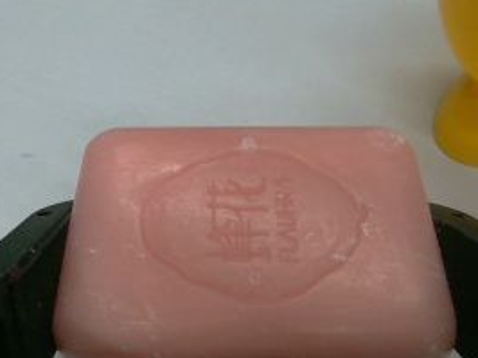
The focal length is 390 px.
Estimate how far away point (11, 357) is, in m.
0.065
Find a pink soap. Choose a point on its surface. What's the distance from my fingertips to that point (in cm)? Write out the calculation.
Where the fingertips would meet: pixel (242, 229), depth ≈ 11.2 cm
Pink soap: pixel (252, 263), depth ≈ 7.2 cm
Forward = object depth − fingertip depth = 7.2 − 11.2 = -4.0 cm
Right of the fingertips ≈ -0.1 cm
Down from the fingertips ≈ 0.4 cm
Total distance = √(forward² + right² + down²) = √((-4.0)² + (-0.1)² + 0.4²) = 4.0 cm
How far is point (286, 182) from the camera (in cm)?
7.8
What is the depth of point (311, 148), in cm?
8.2
